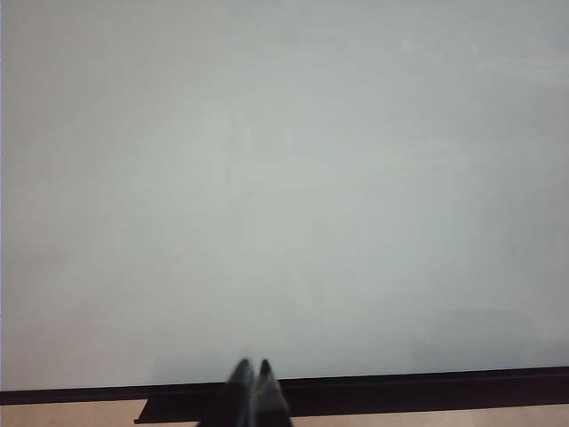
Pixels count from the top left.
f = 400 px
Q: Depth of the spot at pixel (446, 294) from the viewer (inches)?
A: 18.2 in
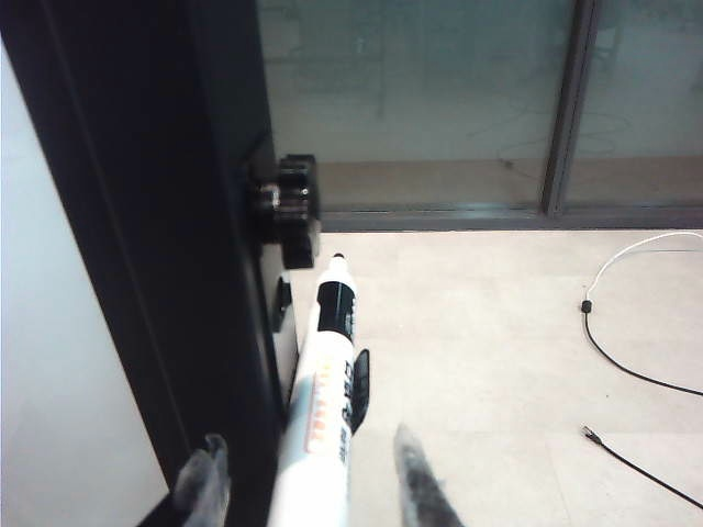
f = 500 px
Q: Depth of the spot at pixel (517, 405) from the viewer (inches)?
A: 45.6 in
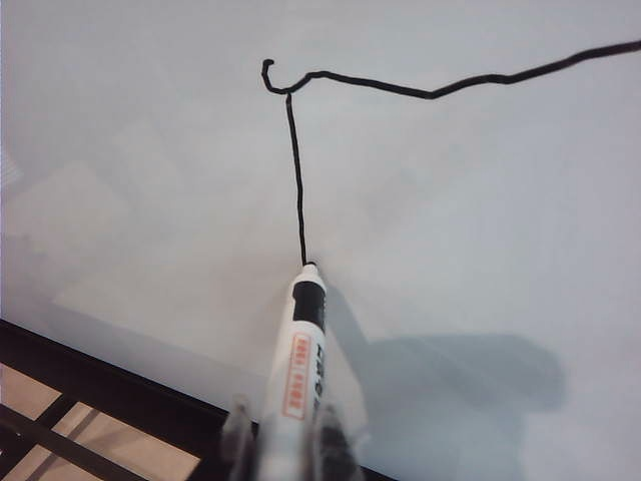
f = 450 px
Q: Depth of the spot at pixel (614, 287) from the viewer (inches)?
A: 5.5 in
